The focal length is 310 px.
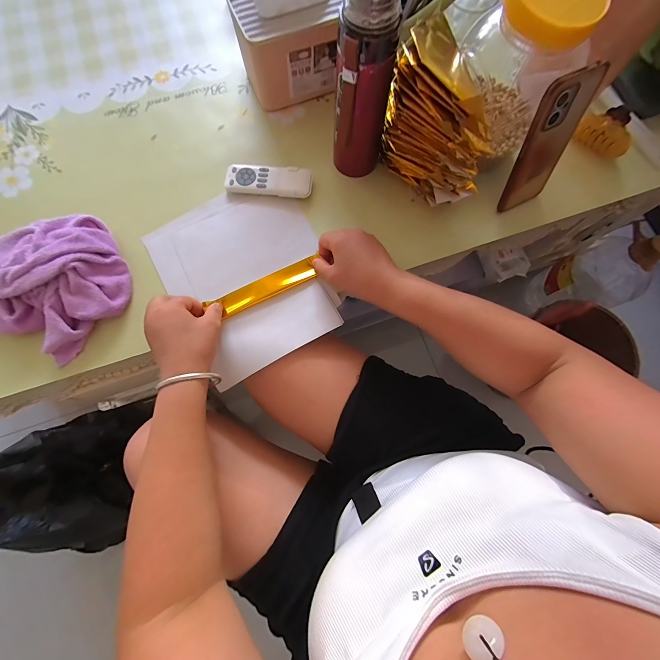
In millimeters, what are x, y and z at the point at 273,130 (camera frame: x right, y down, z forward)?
(-90, -320, 497)

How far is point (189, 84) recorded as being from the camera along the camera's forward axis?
0.520 metres

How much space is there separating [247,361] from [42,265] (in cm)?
27.4

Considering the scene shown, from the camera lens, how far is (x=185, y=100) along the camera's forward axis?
0.512 m

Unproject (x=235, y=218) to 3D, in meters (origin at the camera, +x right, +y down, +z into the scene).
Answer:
(-0.139, -0.164, 0.454)

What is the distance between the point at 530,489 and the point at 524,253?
68.3 centimetres

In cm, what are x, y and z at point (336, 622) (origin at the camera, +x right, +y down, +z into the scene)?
(0.5, 23.9, 25.4)

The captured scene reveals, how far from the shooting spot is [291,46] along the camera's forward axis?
425mm

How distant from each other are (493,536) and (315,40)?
0.611 m

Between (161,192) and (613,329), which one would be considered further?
(613,329)

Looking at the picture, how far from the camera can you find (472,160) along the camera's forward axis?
37.7 cm

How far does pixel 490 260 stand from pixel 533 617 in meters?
0.739

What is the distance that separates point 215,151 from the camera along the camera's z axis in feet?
1.634

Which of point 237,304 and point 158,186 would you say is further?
point 158,186

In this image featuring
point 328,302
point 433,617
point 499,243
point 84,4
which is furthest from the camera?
point 84,4

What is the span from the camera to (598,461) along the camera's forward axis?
0.802ft

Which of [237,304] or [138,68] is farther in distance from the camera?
[138,68]

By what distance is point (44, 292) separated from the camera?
1.287ft

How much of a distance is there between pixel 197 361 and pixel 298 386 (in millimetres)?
128

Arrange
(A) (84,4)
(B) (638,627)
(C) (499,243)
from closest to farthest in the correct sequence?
(B) (638,627)
(C) (499,243)
(A) (84,4)

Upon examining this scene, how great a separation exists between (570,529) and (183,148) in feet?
2.138

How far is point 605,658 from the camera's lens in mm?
159

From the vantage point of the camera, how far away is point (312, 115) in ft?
1.624
